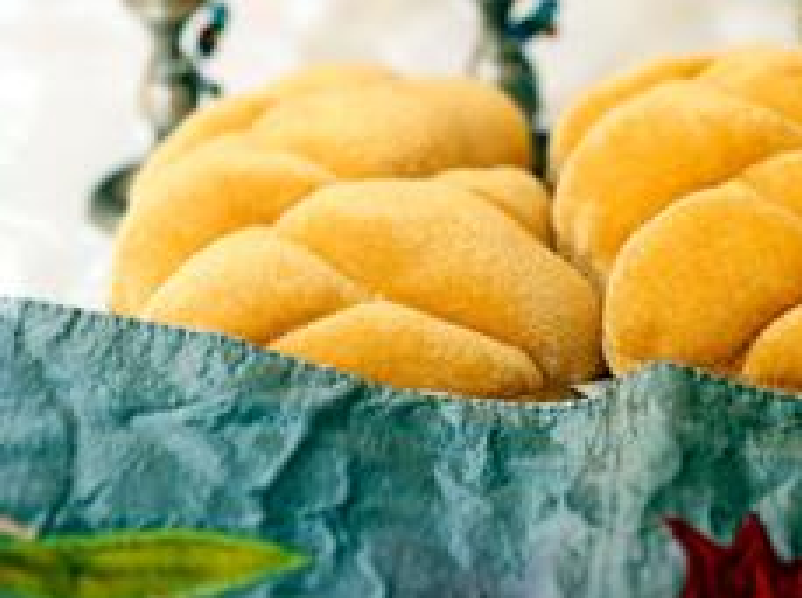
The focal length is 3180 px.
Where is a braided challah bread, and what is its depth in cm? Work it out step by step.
Position in the image: (362, 236)
Edge pixels: (138, 183), (593, 292)
Span in the image = sqrt((593 - 138)^2 + (292 - 183)^2) = 468 px
True span ≈ 9.0 cm
Distance = focal length * true span / span in the image = 3180 * 9.0 / 468 = 61.2 cm
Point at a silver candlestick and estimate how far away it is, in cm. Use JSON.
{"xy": [166, 19], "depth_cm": 75.7}
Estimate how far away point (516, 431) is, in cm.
57.1
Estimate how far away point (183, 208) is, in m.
0.625
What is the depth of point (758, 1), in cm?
93.7
